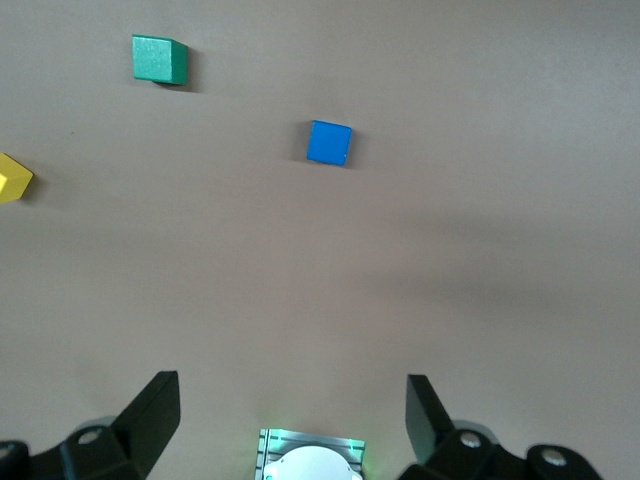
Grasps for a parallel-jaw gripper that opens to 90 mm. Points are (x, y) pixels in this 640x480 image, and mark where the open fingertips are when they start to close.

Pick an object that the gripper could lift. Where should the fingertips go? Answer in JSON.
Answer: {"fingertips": [[303, 137], [354, 146]]}

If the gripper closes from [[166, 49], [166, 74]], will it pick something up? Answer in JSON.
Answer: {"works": false, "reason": "too_narrow"}

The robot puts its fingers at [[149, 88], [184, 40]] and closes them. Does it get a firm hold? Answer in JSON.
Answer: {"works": true}

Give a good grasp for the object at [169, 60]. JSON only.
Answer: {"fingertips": [[153, 93], [173, 30]]}

